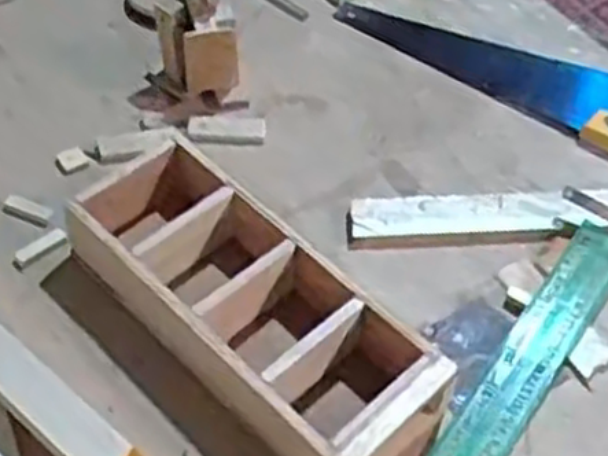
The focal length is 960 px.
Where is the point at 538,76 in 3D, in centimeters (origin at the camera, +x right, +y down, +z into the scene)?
(22.6, -14.6, 91.5)

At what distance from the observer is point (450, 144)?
847mm

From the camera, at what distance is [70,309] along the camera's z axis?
0.74m

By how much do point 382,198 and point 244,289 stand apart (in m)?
0.16

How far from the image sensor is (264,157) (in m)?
0.82

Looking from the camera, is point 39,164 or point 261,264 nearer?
point 261,264

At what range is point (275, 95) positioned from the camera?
88.0 cm

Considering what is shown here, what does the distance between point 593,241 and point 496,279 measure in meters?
0.09

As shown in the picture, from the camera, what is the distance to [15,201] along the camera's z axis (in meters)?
0.79

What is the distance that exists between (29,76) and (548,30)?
50.8 cm

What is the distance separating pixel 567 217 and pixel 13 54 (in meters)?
0.53

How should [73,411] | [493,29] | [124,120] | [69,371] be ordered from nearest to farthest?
[73,411]
[69,371]
[124,120]
[493,29]

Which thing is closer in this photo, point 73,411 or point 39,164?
point 73,411

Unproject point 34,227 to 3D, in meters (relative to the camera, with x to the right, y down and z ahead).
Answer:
(-0.212, -0.001, 0.770)

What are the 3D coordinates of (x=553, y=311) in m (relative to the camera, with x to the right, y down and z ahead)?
(0.191, 0.063, 0.728)

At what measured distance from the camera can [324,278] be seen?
27.43 inches

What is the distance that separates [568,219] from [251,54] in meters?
0.33

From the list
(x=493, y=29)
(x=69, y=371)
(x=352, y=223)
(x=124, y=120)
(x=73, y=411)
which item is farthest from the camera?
(x=493, y=29)

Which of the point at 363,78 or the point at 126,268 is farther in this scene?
the point at 363,78

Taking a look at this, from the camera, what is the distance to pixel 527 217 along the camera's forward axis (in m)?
0.78

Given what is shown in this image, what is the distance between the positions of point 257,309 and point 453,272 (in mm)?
163

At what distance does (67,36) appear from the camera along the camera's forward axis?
92.1 cm

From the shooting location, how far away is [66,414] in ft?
2.05
